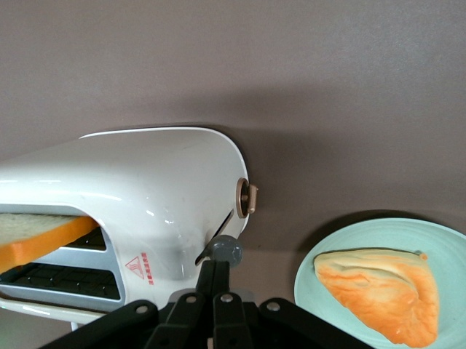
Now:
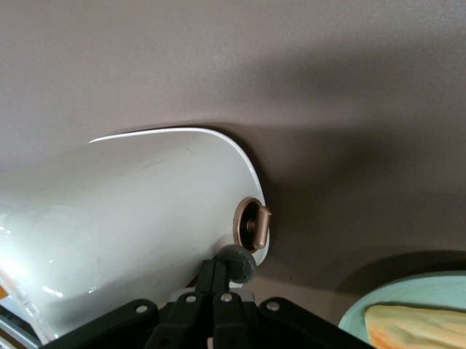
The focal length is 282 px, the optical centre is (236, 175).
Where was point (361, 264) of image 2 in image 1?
[311, 226]
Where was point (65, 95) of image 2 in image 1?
[53, 93]
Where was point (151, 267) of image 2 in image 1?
[203, 212]
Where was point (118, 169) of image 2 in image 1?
[166, 149]
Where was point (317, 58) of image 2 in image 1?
[290, 86]
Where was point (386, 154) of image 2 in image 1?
[330, 150]
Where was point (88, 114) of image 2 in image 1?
[78, 112]
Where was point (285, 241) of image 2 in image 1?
[258, 215]
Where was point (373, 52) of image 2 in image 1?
[324, 87]
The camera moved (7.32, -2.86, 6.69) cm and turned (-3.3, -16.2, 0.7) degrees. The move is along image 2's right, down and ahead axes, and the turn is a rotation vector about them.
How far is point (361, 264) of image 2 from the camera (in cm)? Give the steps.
In image 1: (311, 226)
Lens distortion: small
Corrected for the turn = (311, 226) rotated by (3.3, 16.2, -0.7) degrees = (405, 213)
Disparity in y = 213 - 264 = -51 px
Pixels from centre = 213 - 175 = 38 px
Depth = (focal length * move down - pixels from centre * move ahead) / disparity = (282 * (-2.86) - 38 * 6.69) / (-51) = (-806.52 - 254.22) / (-51) = -1060.74 / (-51) = 20.8 cm
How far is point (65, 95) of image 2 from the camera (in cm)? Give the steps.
In image 1: (53, 93)
Lens distortion: small
Corrected for the turn = (53, 93) rotated by (3.3, 16.2, -0.7) degrees = (148, 88)
Disparity in x = 148 - 65 = 83 px
Pixels from centre = 148 - 236 = -88 px
Depth = (focal length * move right - pixels from centre * move ahead) / disparity = (282 * 7.32 - (-88) * 6.69) / 83 = (2064.24 - (-588.72)) / 83 = 2652.96 / 83 = 32.0 cm
